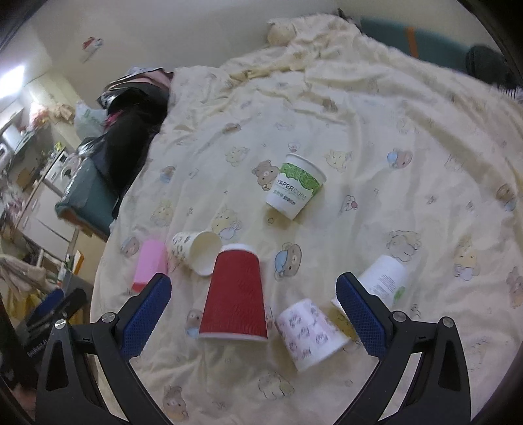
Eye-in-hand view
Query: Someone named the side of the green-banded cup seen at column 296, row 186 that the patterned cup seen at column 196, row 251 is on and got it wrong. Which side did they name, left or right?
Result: Right
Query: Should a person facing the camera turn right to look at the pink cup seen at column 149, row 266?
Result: Yes
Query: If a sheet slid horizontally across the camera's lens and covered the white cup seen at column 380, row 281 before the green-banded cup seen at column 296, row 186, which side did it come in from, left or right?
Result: Right
